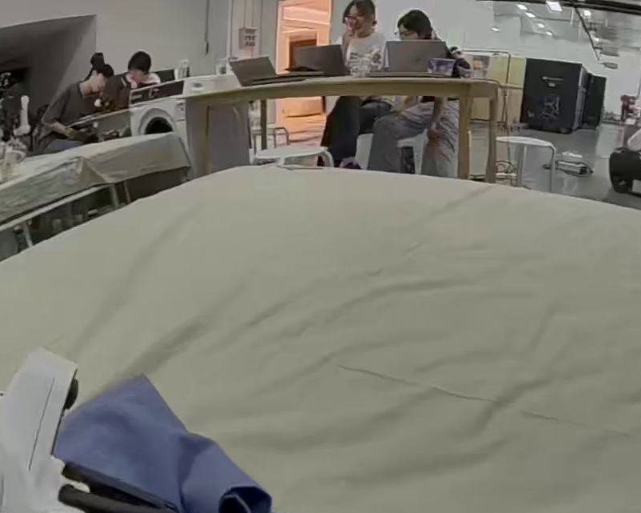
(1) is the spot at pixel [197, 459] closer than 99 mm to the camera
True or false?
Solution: False
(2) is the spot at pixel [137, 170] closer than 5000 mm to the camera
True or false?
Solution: True
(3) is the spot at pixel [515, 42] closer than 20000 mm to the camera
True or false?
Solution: True
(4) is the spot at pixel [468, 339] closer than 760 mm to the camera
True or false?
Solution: True
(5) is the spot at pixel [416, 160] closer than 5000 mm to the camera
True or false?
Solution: True
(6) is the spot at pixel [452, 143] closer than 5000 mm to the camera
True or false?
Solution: True
